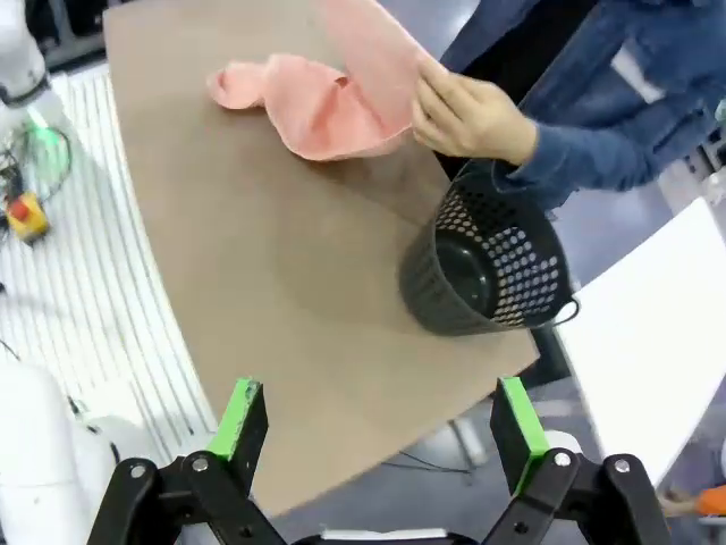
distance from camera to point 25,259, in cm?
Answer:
65.5 cm.
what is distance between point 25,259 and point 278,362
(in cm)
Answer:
60.7 cm.
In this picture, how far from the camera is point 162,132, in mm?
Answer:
681 mm.
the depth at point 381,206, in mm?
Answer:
764 mm.
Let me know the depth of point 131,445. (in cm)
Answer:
58.0 cm.
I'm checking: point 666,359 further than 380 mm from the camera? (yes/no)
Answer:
Yes.
